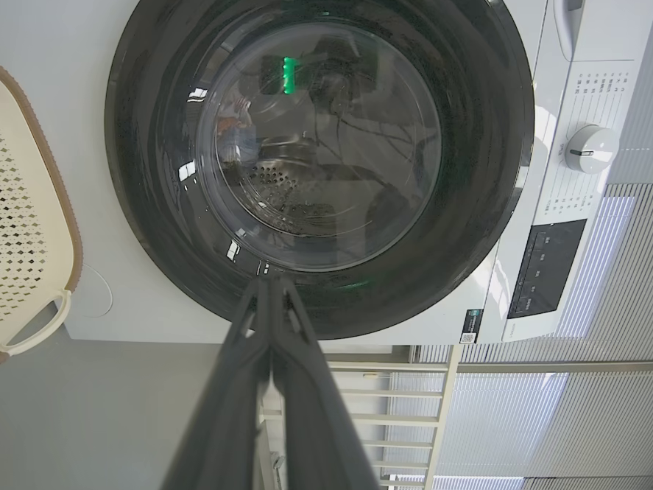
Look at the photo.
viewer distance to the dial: 36.8 centimeters
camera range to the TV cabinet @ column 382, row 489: no TV cabinet visible
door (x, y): column 494, row 151
